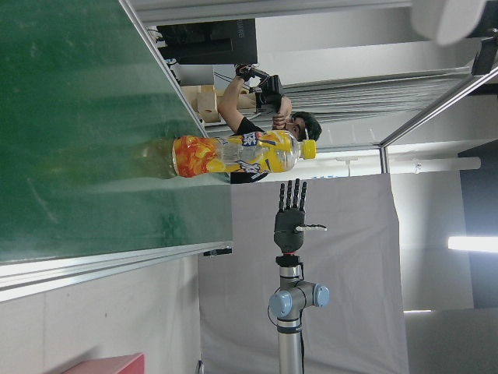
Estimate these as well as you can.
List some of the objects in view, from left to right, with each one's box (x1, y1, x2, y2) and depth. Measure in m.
1. black monitor: [157, 19, 258, 65]; 1.165 m
2. plastic drink bottle: [172, 130, 316, 178]; 0.600 m
3. gray curtain: [198, 175, 409, 374]; 1.605 m

